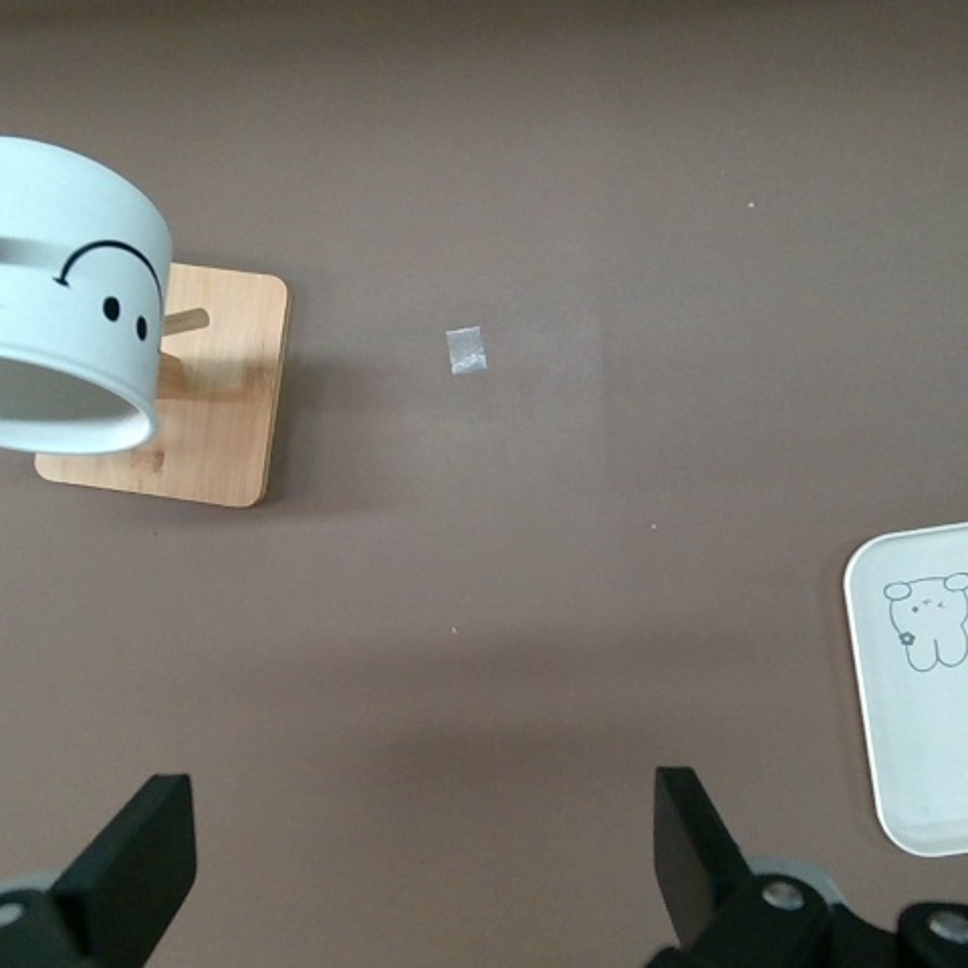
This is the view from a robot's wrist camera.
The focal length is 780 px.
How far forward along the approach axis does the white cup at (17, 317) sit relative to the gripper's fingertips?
Approx. 9.8cm.
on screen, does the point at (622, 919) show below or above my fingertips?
The point at (622, 919) appears below the fingertips in the shot.
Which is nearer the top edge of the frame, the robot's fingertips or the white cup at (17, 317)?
The white cup at (17, 317) is nearer the top of the frame than the robot's fingertips.
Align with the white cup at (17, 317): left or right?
I'm going with left.
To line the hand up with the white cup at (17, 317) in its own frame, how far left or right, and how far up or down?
Move 14.0cm to the left and 11.1cm up.
